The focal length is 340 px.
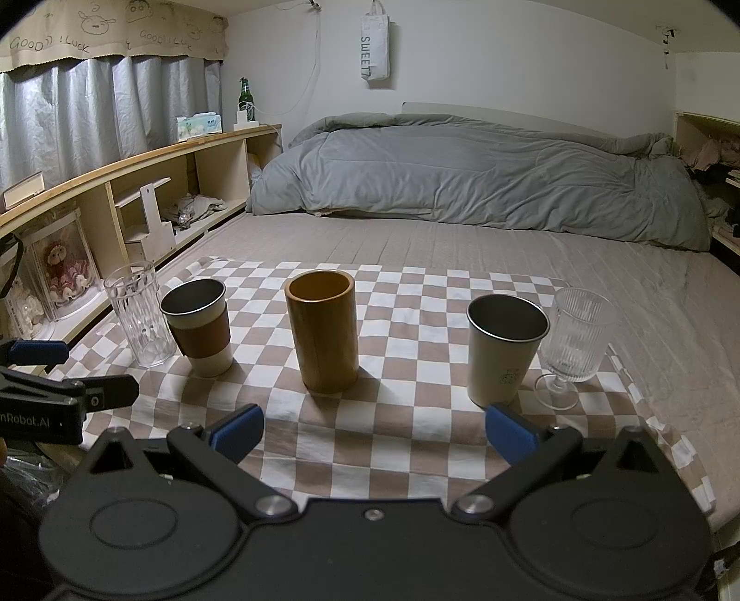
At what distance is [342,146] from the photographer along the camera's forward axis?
1.144 m

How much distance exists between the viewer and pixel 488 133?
1178 mm

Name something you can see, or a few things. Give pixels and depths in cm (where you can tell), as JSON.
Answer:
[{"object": "sleeved cup", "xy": [199, 326], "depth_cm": 34.5}, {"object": "ribbed stemmed glass", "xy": [573, 345]}, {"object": "bamboo cup", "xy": [323, 331], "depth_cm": 33.5}, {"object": "bed", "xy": [462, 245], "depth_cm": 95.1}, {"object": "cream metal cup", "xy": [504, 354], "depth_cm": 29.8}]

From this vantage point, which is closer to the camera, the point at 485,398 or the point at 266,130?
the point at 485,398

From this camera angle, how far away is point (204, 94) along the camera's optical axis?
1.171 meters

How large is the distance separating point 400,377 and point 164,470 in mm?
336

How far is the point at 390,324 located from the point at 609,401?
1.033ft

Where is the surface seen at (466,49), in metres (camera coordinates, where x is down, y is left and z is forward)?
(-1.148, -0.376, 1.087)

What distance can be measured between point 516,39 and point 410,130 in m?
0.677

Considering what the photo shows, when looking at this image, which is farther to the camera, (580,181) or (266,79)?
(266,79)

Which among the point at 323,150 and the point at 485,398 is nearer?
the point at 485,398

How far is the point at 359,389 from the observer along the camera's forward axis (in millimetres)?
385

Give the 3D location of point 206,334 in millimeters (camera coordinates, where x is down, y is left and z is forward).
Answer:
(16, 193, 357)

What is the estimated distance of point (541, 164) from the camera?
110.2 cm

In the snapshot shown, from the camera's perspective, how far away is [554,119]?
1.187 metres

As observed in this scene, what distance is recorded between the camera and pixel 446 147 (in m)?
1.134

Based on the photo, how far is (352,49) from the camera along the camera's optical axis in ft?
3.753

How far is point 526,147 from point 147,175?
1391 millimetres
